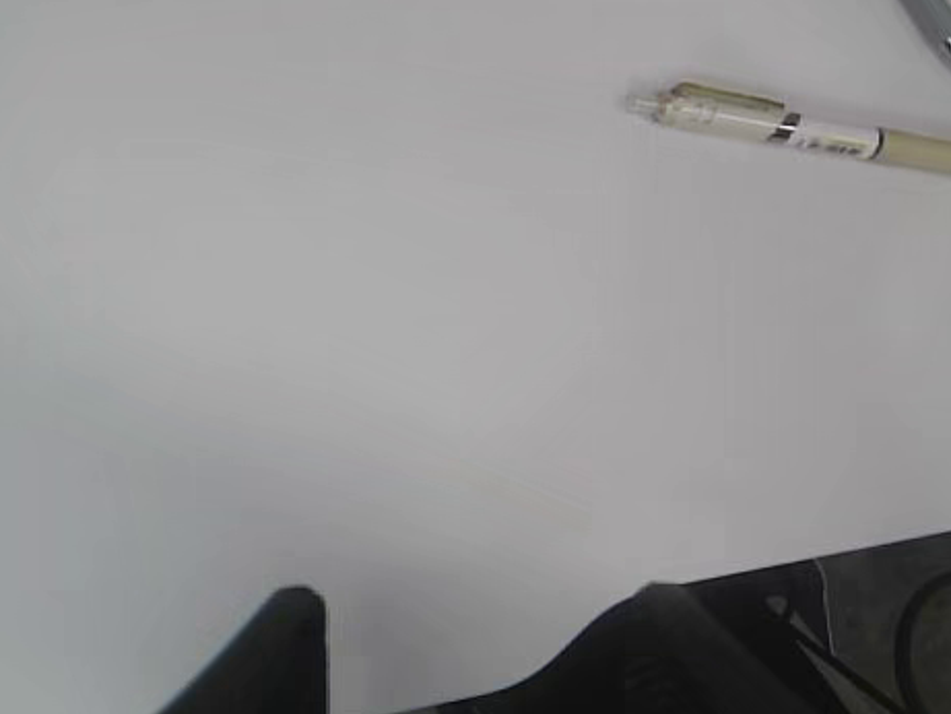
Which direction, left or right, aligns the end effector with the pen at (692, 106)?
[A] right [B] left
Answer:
A
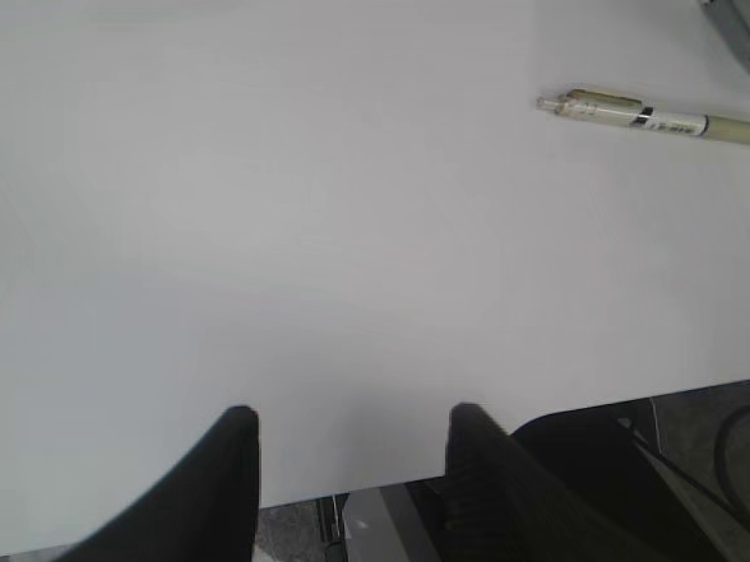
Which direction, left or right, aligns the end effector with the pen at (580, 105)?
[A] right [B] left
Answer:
A
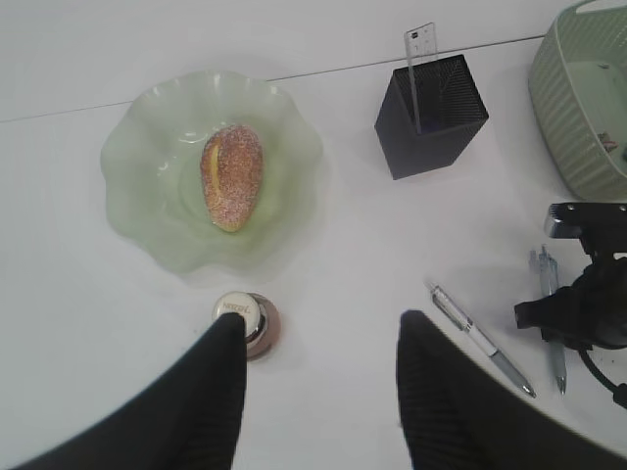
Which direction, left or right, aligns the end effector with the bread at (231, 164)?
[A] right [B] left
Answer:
B
